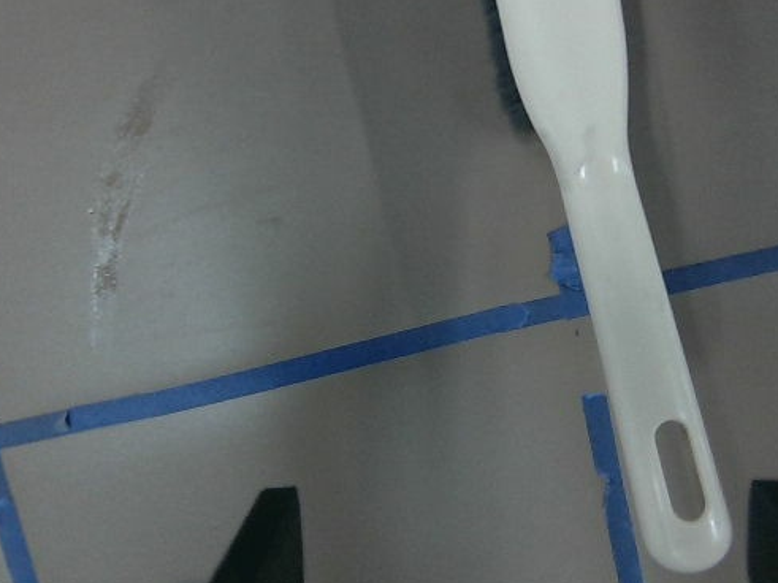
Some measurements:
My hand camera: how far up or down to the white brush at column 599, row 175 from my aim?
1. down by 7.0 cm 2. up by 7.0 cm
2
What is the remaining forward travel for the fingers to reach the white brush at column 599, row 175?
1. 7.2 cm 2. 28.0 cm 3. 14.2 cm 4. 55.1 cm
1
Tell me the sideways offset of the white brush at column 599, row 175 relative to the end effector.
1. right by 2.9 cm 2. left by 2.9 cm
1
